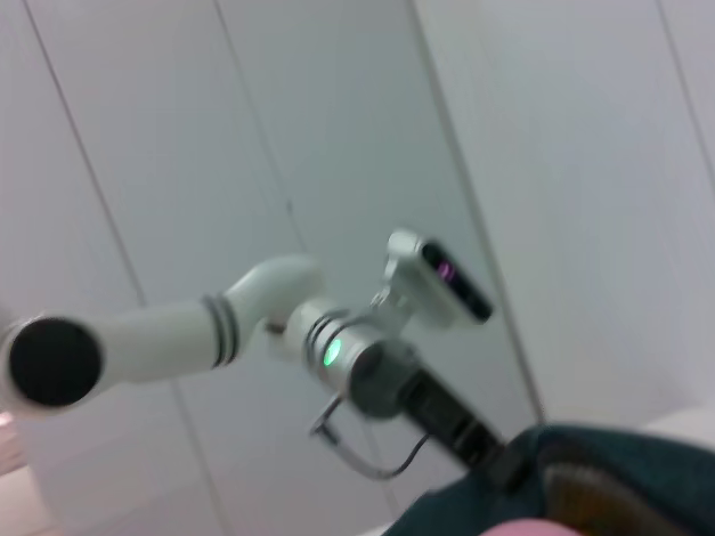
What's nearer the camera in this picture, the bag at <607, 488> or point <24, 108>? The bag at <607, 488> is closer.
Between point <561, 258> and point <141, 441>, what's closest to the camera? Point <561, 258> is the nearer one.
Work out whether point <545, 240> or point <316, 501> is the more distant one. The more distant is point <316, 501>.
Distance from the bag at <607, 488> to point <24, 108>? Approximately 4.6 ft.
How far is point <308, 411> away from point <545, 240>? About 2.3 ft apart.
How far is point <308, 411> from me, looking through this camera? The depth is 5.0 ft.
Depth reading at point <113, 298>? Depth: 4.8 ft.
